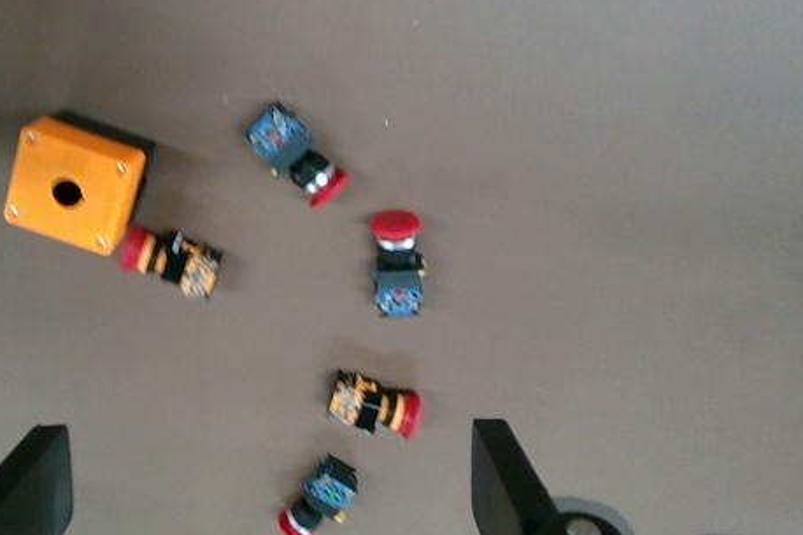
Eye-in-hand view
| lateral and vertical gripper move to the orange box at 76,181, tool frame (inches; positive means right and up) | [-6.1, 1.4] |
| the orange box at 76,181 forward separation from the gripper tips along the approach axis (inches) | 11.9 |
